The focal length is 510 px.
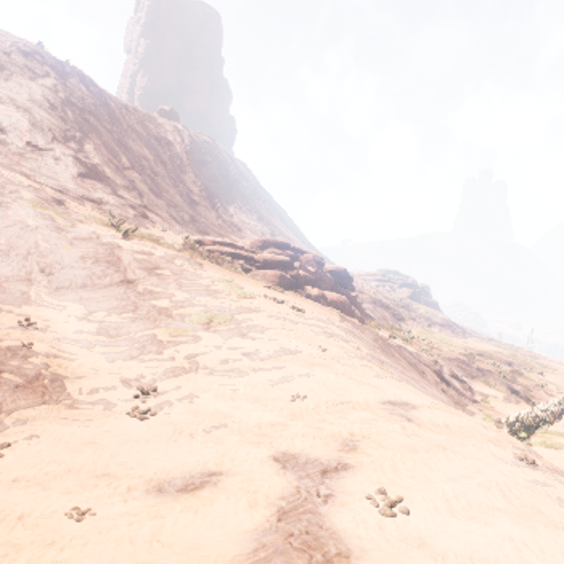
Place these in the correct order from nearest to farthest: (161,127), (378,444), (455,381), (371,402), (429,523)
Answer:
(429,523) < (378,444) < (371,402) < (455,381) < (161,127)

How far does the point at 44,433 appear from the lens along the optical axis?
10517 mm

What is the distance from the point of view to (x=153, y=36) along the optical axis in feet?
286

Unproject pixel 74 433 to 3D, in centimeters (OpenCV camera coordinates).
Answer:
(-396, 302, 1046)

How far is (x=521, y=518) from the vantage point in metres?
7.38

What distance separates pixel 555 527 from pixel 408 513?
2.48 meters

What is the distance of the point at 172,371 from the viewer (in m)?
13.2

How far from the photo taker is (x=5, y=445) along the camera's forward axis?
9962 mm

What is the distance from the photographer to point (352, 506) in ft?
24.5

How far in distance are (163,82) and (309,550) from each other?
88852 millimetres

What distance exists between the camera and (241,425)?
10484 millimetres

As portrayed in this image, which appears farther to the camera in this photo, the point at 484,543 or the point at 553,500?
the point at 553,500

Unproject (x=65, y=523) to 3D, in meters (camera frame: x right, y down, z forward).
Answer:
(-2.95, 3.38, 7.26)

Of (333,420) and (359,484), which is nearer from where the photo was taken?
(359,484)

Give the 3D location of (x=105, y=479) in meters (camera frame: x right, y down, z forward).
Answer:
(-2.83, 3.28, 8.57)

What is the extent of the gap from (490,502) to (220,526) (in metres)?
4.43

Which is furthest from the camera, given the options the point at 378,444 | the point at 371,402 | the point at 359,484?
the point at 371,402

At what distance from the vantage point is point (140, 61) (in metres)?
86.1

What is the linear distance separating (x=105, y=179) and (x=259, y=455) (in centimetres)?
2872

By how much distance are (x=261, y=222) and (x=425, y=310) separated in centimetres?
2493

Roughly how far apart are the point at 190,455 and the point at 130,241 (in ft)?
45.0

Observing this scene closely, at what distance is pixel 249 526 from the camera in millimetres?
6942

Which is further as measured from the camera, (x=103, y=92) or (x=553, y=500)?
(x=103, y=92)
